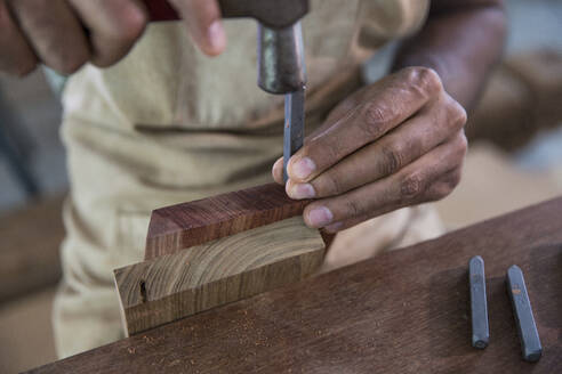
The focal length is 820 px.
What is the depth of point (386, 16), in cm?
55.7
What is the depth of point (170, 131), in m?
0.571
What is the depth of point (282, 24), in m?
0.341
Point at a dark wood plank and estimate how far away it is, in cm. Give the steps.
Position in the image: (217, 218)
Opposite edges: (146, 238), (305, 201)
Apparent size = √((305 - 146)² + (238 - 201)²) = 163 px
Physical size ≈ 8.2 cm
Depth = focal length × physical size / apparent size = 820 × 8.2 / 163 = 41.3 cm
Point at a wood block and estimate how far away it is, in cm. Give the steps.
Position in the image: (217, 274)
Opposite edges: (121, 303), (320, 240)
Apparent size = √((320 - 121)² + (303 - 240)²) = 209 px
Physical size ≈ 10.2 cm
Depth = focal length × physical size / apparent size = 820 × 10.2 / 209 = 40.0 cm
